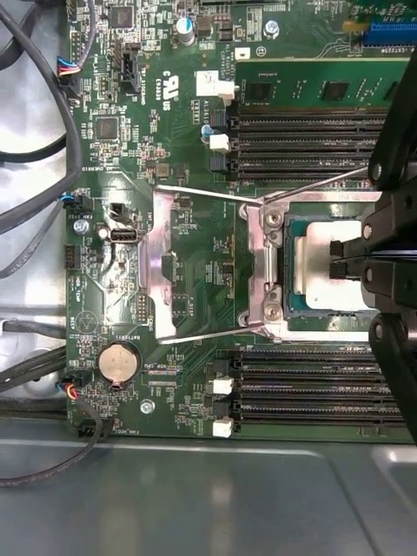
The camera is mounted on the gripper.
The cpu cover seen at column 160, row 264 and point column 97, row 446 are 4 in apart.
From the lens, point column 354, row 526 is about 5 in away.
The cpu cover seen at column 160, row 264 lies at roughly 7 in from the camera.
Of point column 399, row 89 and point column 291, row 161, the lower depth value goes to point column 399, row 89.
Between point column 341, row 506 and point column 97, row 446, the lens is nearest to point column 341, row 506.
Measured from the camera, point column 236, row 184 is 7 in away.
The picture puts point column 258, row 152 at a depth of 7 in.
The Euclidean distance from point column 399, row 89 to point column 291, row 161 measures 3 in.
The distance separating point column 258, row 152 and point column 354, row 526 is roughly 6 in.
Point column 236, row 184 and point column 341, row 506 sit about 6 in from each other.
